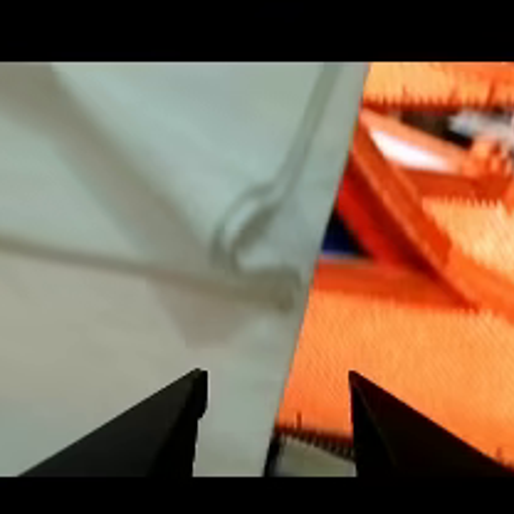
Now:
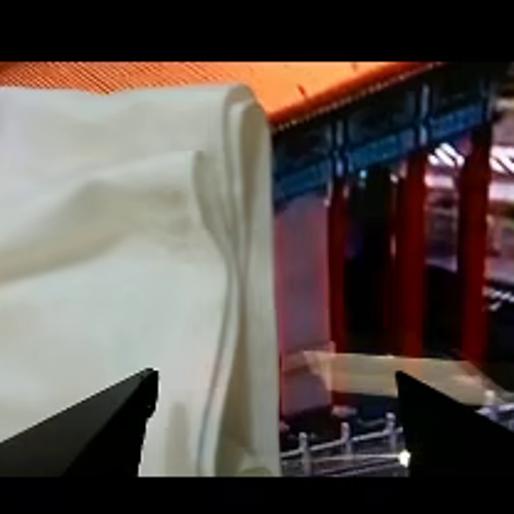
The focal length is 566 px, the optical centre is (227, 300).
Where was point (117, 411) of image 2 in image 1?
on the gripper
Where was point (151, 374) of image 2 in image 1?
on the gripper
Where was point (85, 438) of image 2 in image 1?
on the gripper
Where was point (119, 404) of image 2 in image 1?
on the gripper
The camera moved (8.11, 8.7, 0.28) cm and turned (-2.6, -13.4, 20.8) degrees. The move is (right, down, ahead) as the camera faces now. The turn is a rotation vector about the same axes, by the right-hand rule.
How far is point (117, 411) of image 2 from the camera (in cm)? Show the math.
In image 1: it moves with the camera, so can't triangulate
Depth ≈ 13.6 cm
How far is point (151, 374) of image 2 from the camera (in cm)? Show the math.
In image 1: it moves with the camera, so can't triangulate
Depth ≈ 16.4 cm
